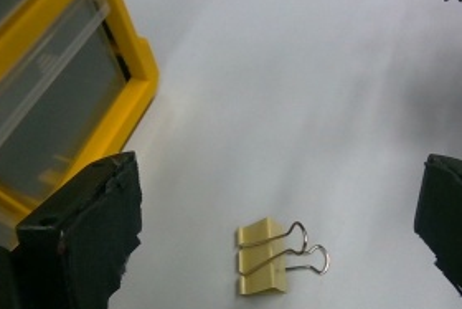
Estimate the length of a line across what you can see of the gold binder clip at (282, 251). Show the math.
Real span ≈ 3.7 cm
Endpoints: (281, 227), (285, 290)
Span in the image = √((285 − 281)² + (290 − 227)²) = 63 px
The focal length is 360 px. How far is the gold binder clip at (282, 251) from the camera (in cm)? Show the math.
Distance = focal length × real span ÷ span in the image = 360 × 3.7 ÷ 63 = 21.1 cm
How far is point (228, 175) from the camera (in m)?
0.254
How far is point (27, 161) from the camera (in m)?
0.197
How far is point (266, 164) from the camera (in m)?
0.258
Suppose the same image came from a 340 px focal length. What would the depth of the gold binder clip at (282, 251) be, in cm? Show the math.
Distance = focal length × real span ÷ span in the image = 340 × 3.7 ÷ 63 = 20.0 cm
